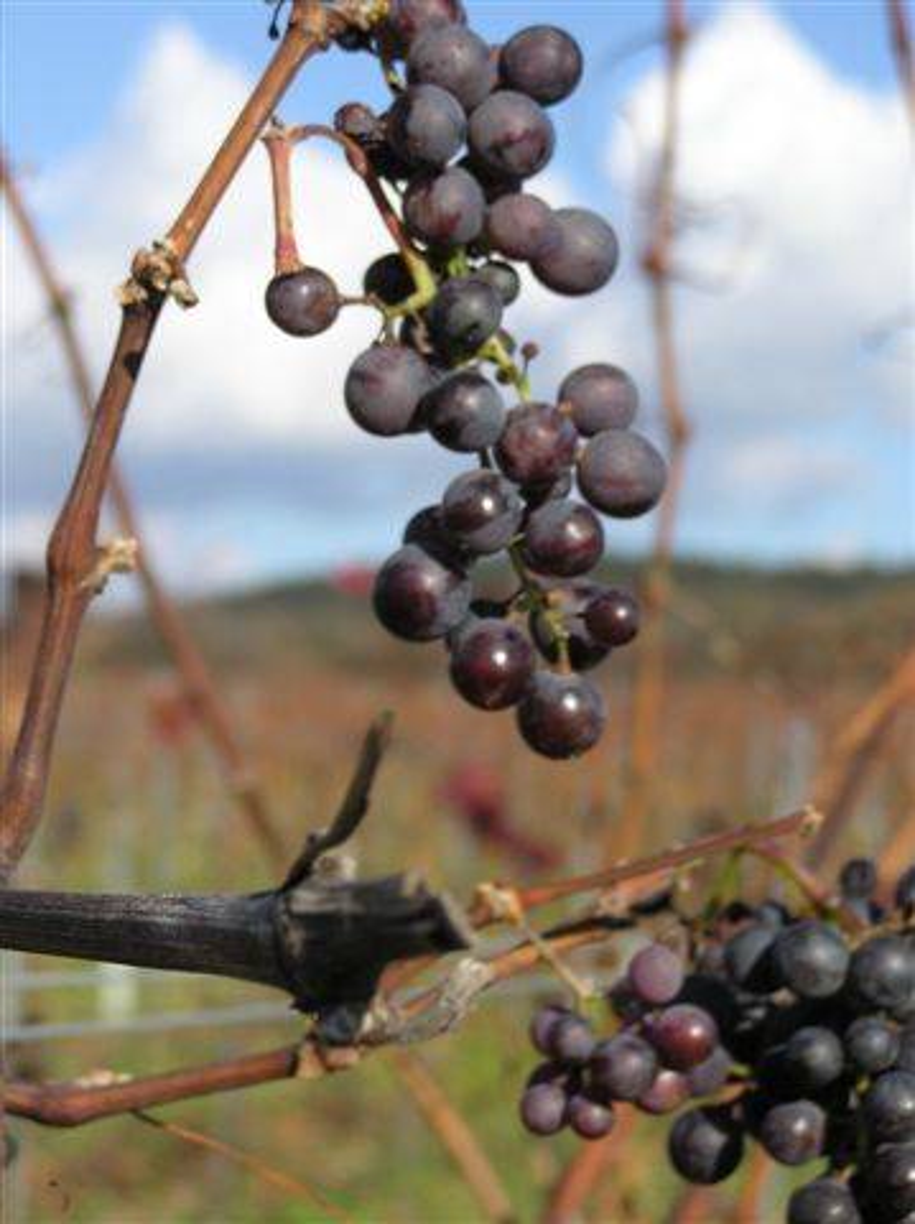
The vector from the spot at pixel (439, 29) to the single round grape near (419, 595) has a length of eight centimetres.
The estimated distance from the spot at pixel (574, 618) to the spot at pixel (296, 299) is seven centimetres.
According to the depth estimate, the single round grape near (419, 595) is forty-one centimetres from the camera.
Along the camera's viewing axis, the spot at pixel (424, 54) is forty centimetres out.
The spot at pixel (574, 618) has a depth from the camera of forty-three centimetres.
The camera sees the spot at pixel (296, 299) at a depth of forty centimetres.
